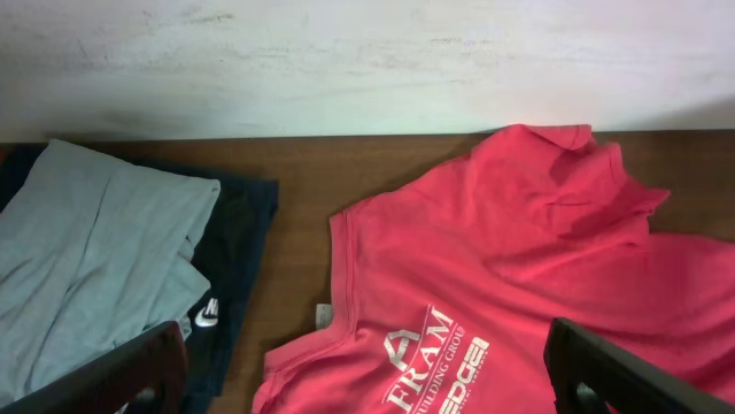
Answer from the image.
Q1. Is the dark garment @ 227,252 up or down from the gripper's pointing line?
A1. down

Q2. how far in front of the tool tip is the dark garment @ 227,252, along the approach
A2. 0.218 meters

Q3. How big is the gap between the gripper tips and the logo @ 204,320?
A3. 0.272 meters

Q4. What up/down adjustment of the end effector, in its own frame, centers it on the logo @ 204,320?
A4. 0.156 meters down

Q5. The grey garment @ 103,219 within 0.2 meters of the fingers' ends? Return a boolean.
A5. false

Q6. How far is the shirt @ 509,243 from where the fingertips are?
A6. 0.337 meters

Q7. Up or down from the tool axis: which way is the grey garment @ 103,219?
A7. down

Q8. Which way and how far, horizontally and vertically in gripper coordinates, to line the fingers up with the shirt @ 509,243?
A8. 0.151 meters to the right, 0.137 meters down

